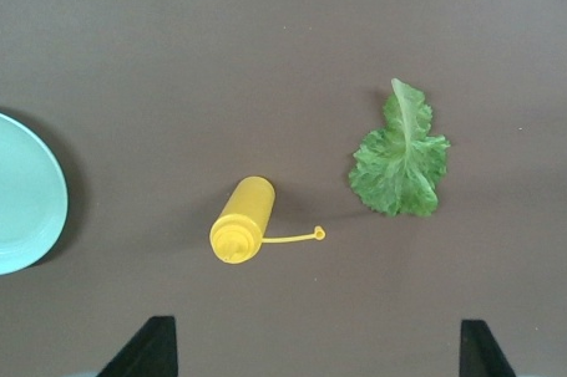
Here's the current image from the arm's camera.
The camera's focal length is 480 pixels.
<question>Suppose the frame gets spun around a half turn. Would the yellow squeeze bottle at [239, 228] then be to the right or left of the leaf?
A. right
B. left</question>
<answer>A. right</answer>
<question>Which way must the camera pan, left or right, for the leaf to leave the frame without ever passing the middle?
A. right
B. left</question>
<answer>B. left</answer>
